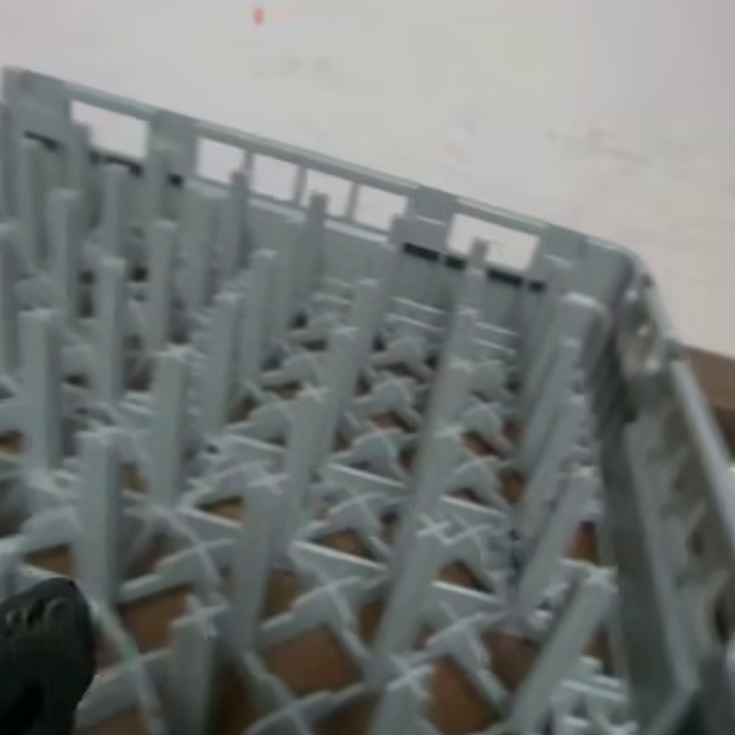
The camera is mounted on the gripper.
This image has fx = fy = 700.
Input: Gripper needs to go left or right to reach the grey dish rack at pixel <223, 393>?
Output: left
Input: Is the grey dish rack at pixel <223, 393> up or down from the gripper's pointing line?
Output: down
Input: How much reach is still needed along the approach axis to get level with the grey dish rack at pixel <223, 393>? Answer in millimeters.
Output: 223 mm
